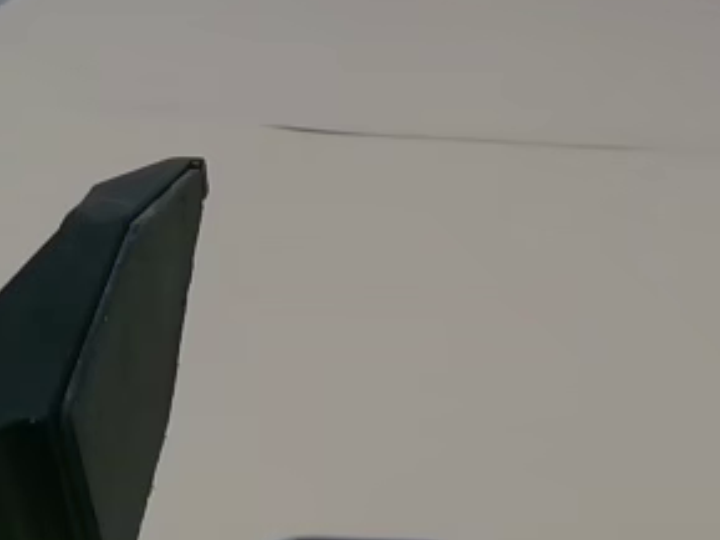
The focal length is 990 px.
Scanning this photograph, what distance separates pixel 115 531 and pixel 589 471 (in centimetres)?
21.0

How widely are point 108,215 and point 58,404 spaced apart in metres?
0.026

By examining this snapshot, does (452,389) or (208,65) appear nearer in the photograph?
(452,389)

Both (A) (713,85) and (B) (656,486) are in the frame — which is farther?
(A) (713,85)

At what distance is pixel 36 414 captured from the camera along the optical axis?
7.9cm

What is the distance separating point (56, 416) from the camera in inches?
3.13

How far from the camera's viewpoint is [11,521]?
0.081m

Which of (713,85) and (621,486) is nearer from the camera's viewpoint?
(621,486)

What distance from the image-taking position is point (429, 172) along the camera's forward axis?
420 millimetres

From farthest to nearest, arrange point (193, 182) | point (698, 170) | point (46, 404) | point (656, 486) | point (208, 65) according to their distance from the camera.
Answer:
point (208, 65), point (698, 170), point (656, 486), point (193, 182), point (46, 404)

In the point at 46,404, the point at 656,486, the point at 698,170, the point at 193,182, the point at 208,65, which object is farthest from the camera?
the point at 208,65

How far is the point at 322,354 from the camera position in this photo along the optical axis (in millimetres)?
325

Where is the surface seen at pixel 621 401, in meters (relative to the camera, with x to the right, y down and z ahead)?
(0.080, 0.040, 0.303)

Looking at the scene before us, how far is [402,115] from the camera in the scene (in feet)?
1.527

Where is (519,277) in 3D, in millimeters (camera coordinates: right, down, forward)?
(58, 2, 356)

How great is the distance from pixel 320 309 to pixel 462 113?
16.3cm

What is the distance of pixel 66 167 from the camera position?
427 millimetres

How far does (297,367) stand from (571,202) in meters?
0.142

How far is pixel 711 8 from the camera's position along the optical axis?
56.8 centimetres

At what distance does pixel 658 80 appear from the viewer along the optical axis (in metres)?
0.490

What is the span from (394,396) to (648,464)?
0.078m

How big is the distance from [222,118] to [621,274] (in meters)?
0.208

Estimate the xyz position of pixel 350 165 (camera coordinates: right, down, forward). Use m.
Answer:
(-0.004, -0.046, 0.426)
